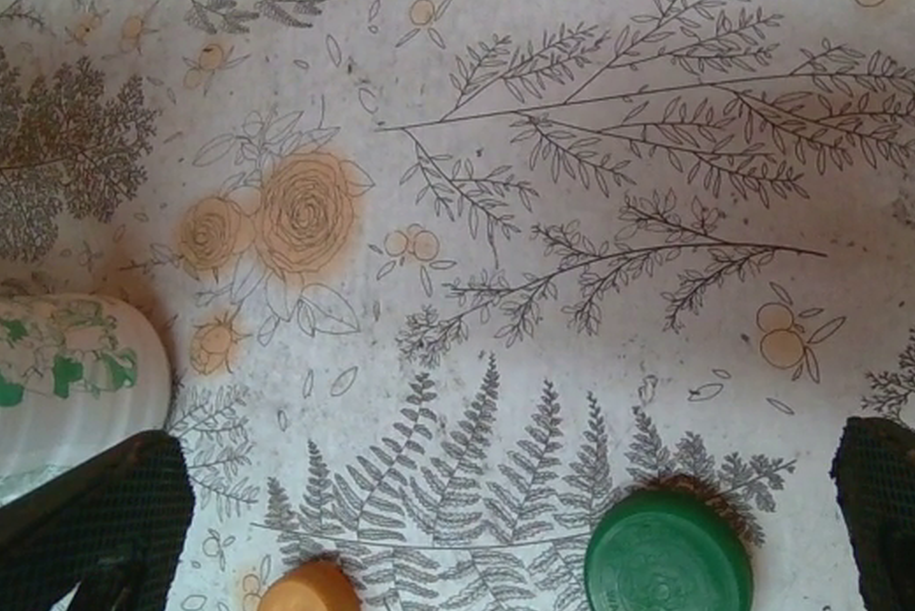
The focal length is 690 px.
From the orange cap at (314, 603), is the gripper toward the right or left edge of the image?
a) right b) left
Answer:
a
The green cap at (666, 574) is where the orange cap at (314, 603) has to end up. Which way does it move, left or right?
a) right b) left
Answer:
a
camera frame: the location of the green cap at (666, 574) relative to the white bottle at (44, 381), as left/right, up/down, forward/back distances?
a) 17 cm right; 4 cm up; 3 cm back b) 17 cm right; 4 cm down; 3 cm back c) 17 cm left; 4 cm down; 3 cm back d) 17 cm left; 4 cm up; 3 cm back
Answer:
b
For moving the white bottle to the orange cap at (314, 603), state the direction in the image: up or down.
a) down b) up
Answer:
a
